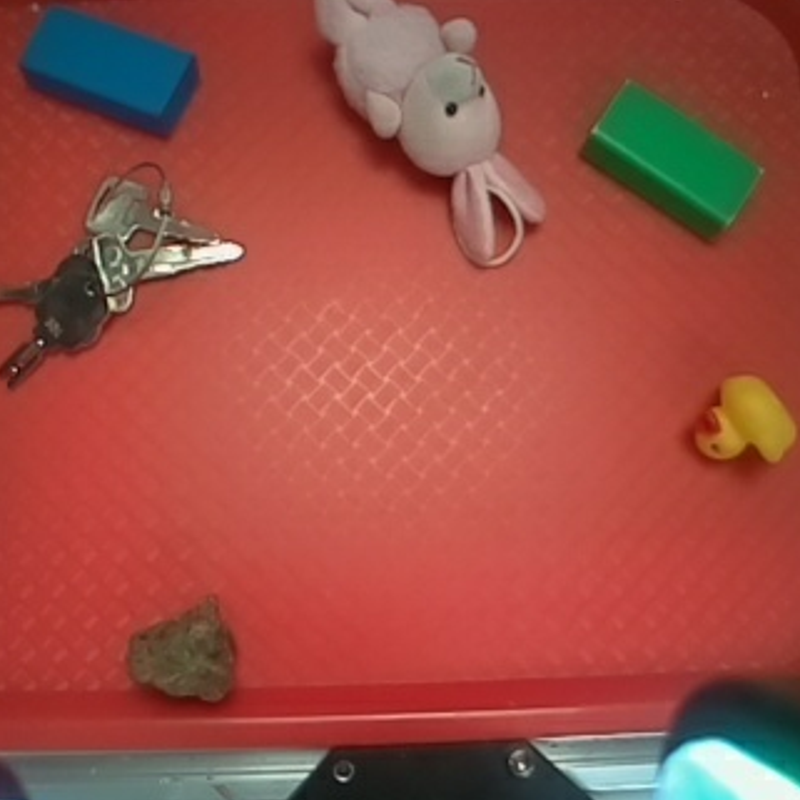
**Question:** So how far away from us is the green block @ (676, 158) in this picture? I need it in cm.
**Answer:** 30.0 centimetres

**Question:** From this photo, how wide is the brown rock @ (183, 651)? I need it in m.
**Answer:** 0.037 metres

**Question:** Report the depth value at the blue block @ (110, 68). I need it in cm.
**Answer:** 30.3 centimetres

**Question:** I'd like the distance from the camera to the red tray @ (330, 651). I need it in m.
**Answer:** 0.296 metres

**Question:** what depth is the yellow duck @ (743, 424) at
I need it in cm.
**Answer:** 29.2 centimetres

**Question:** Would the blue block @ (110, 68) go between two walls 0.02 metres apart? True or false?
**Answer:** false

